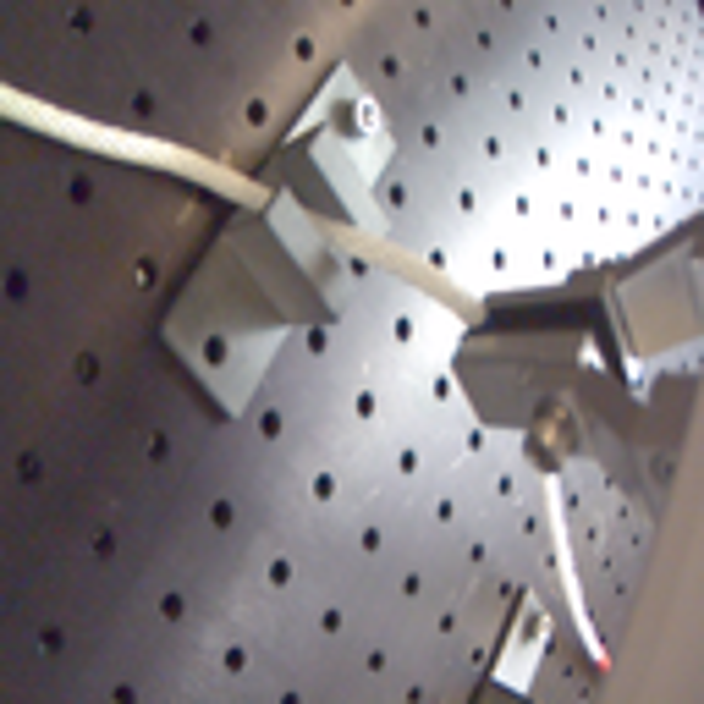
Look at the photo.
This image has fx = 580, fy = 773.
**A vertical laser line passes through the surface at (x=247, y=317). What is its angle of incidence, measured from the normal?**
approx. 0°

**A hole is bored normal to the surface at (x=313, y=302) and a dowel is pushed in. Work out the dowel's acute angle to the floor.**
approx. 4°

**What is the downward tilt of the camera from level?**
approx. 55°

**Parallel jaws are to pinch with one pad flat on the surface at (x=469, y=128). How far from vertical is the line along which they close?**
approx. 0°

